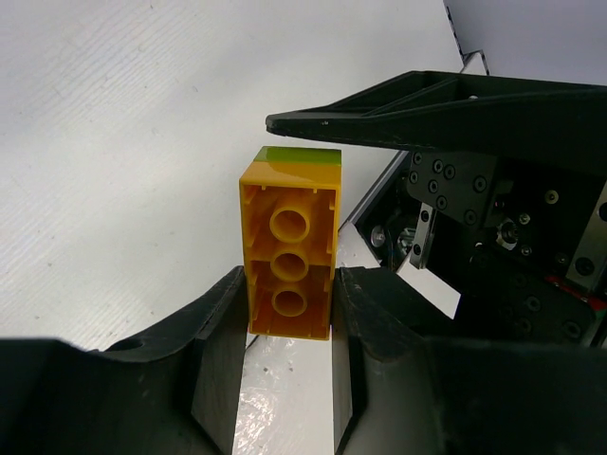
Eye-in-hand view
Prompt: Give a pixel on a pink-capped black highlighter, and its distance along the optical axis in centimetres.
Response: Not found

